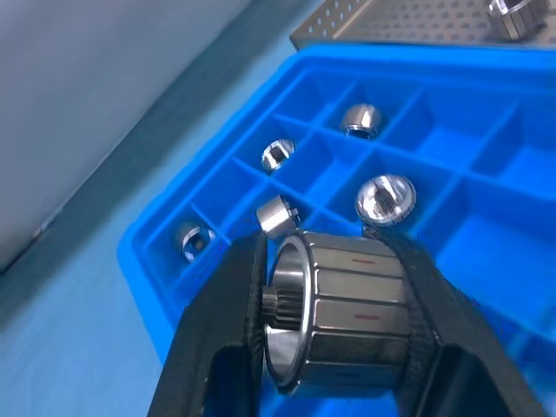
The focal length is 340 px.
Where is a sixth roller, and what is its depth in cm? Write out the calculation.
Pixel: (334, 314)
Endpoints: (334, 394), (338, 236)
Span in the image = √((338 - 334)² + (394 - 236)²) = 158 px
Actual span ≈ 3.3 cm
Depth = focal length · actual span / span in the image = 340 · 3.3 / 158 = 7.1 cm
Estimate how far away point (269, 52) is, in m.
0.462
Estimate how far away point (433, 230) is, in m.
0.169
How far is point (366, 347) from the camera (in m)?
0.065
